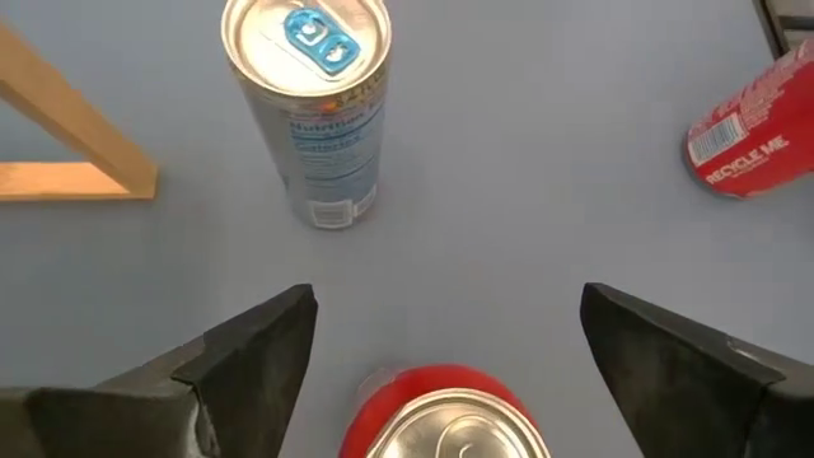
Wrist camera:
To bring the camera into contact with one of the red can at 751,144 or the silver can at 307,46, which needs more travel?
Answer: the red can
If you walked around to the far side and faced the camera, would the silver can at 307,46 be on your right or left relative to the red can at 751,144?
Answer: right
